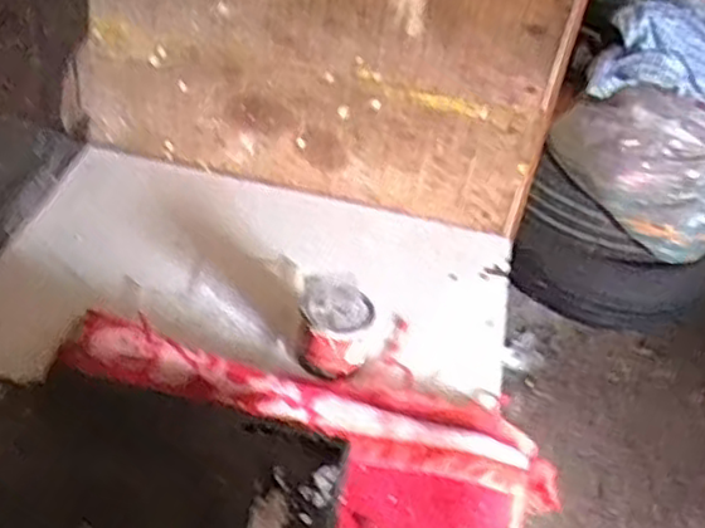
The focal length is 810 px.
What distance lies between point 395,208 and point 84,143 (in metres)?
0.409

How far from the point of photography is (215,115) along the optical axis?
984 mm

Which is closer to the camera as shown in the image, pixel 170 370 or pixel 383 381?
pixel 170 370

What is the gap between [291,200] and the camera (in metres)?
0.981

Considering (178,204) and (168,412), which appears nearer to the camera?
(168,412)

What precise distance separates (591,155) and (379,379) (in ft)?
3.069

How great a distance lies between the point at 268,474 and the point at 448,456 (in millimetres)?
182

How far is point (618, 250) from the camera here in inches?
67.08

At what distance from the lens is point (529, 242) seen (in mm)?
1787

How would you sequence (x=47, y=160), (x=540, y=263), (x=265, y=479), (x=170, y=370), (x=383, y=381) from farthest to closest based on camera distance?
1. (x=540, y=263)
2. (x=47, y=160)
3. (x=383, y=381)
4. (x=170, y=370)
5. (x=265, y=479)

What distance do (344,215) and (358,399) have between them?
0.281 m

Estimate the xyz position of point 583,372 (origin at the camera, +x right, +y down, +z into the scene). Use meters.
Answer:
(0.490, 0.232, 1.759)

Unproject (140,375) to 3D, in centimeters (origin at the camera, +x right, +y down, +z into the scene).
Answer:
(-19.1, 10.1, 72.4)

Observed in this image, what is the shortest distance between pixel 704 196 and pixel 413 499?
3.634 ft

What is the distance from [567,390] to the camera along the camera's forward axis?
1.718 metres

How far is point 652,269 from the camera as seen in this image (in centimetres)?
172.9

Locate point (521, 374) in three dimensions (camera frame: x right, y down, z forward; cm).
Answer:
(35.5, 23.2, 173.1)

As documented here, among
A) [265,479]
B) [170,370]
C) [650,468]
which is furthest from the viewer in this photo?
[650,468]

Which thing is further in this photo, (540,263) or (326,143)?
(540,263)

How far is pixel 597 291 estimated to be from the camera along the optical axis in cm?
178.5

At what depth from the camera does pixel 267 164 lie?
1016mm

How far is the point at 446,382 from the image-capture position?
83.3 cm

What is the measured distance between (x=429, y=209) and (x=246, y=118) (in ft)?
0.820
